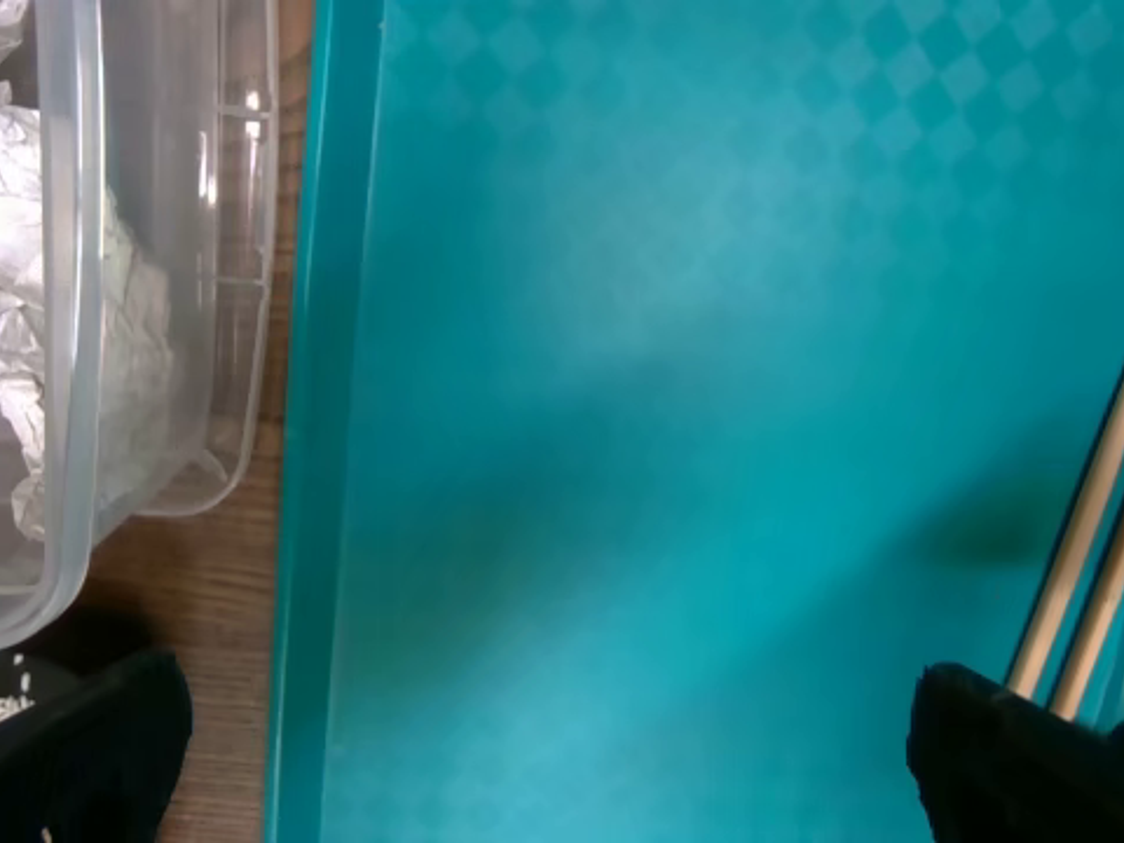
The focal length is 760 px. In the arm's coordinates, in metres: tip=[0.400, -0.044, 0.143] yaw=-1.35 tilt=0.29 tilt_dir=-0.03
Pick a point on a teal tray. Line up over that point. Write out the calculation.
Teal tray: at (734, 247)
Going straight down, the gripper lands at: (516, 449)
Error right in the image ≈ 0.066 m
Error up in the image ≈ 0.062 m
Image right, in the arm's axes = (cos(yaw), sin(yaw)) = (cos(-1.35), sin(-1.35)) = (0.219, -0.976)
Image up, in the arm's axes = (-sin(yaw), cos(yaw)) = (0.976, 0.219)
Move = error right · image right + error up · image up = 0.066 · (0.219, -0.976) + 0.062 · (0.976, 0.219) = (0.075, -0.051) m
Target = tip + move = (0.400, -0.044) + (0.075, -0.051) = (0.475, -0.095) m
Distance to move = √(0.075² + (-0.051)²) = 0.091 m
Already lined up (within 0.02 m)? 0.091 ≥ 0.02, so no
